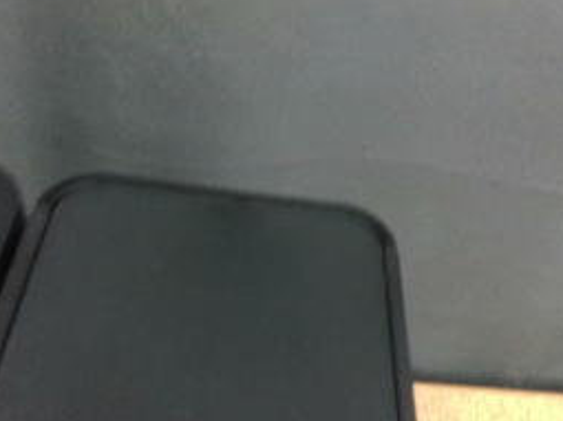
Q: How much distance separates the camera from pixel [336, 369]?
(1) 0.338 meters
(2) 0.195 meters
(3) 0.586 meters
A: 2
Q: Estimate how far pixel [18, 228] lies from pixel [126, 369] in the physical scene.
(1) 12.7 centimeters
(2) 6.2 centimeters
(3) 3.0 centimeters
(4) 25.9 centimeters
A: 2
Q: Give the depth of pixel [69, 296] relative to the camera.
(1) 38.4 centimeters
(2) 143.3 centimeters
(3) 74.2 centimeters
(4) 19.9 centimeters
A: 4
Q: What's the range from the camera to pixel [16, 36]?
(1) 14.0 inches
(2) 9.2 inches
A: 1
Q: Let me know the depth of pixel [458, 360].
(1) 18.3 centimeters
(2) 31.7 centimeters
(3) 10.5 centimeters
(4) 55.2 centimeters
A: 4
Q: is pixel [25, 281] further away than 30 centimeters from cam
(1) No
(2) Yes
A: 1
